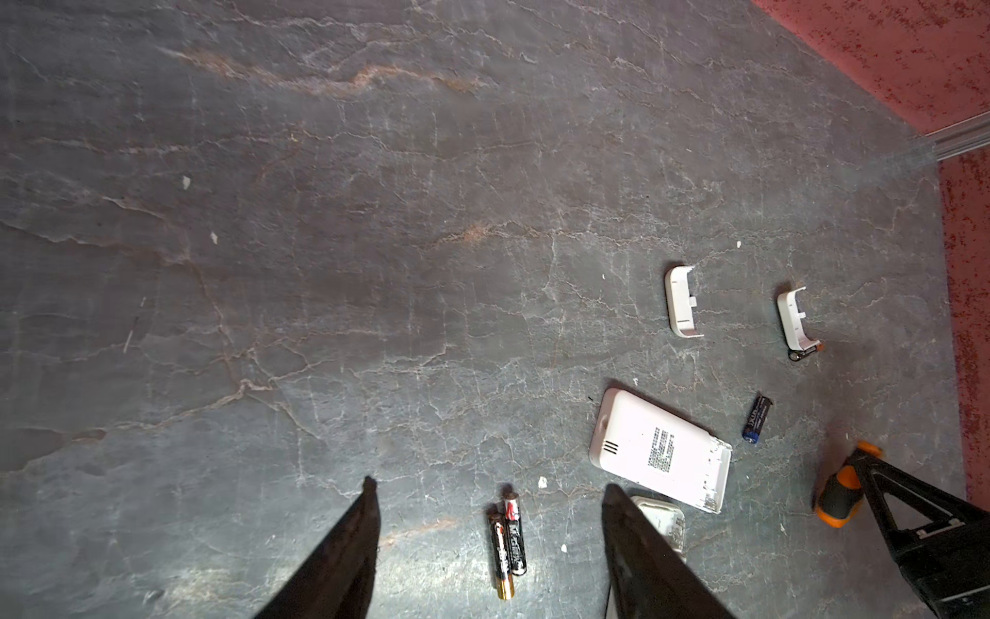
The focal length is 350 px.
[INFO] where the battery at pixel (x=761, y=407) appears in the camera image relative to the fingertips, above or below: above
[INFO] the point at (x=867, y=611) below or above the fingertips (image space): below
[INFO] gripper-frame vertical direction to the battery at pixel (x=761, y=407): down
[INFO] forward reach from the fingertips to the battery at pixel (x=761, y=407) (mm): 179
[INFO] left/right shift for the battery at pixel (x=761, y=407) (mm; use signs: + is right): +248
